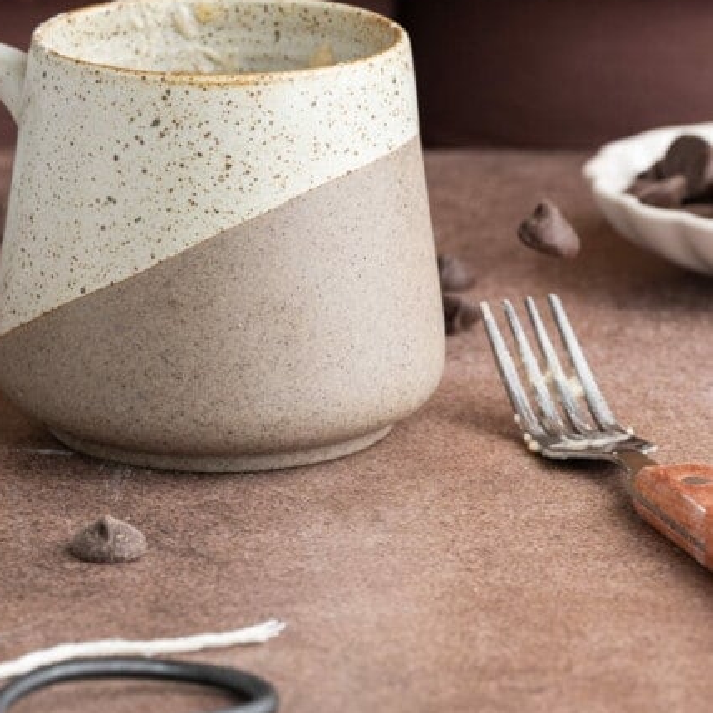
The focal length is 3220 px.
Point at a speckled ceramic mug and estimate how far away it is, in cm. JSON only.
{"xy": [195, 225], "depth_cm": 66.1}
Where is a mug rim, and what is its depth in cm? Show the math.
Pixel: (233, 0)
Opposite edges: (32, 37), (404, 34)
Size in the image = √((404 - 32)² + (37 - 34)²) = 372 px
Actual size ≈ 8.2 cm
Depth = focal length · actual size / size in the image = 3220 · 8.2 / 372 = 71.0 cm
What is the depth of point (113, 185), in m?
0.67
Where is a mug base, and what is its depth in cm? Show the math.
Pixel: (220, 461)
Opposite edges: (63, 444), (383, 437)
Size in the image = √((383 - 63)² + (444 - 437)²) = 320 px
Actual size ≈ 6.8 cm
Depth = focal length · actual size / size in the image = 3220 · 6.8 / 320 = 68.4 cm
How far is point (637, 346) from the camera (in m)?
0.76
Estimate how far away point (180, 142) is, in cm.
66.1
